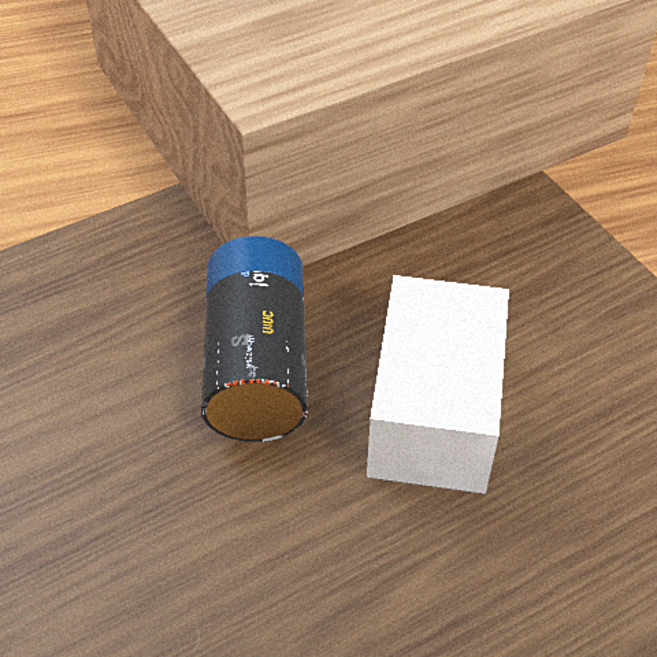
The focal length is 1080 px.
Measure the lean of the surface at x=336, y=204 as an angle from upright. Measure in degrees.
~0 degrees

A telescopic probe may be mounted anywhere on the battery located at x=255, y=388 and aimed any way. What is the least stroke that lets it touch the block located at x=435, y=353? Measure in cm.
~2.1 cm

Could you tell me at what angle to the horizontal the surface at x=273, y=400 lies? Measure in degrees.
~90 degrees

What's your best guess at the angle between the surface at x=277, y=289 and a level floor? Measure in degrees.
~29 degrees

